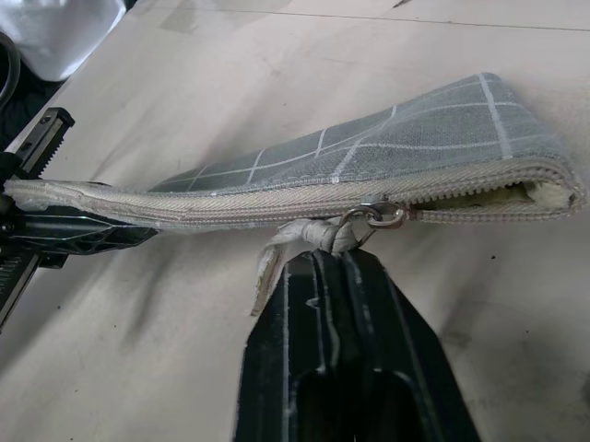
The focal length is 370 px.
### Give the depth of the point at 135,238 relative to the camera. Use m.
0.154 m

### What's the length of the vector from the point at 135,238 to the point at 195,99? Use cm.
18.2 cm

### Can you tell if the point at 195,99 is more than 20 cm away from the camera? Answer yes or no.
yes

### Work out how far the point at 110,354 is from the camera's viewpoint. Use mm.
211 mm

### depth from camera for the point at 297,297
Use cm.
6.8 cm

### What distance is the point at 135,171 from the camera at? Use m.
0.294 m

